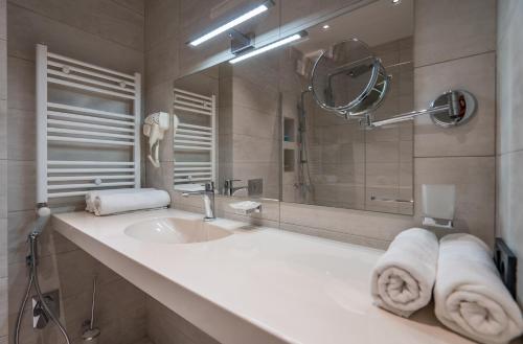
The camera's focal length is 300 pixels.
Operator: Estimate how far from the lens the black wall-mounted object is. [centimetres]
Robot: 48.4 centimetres
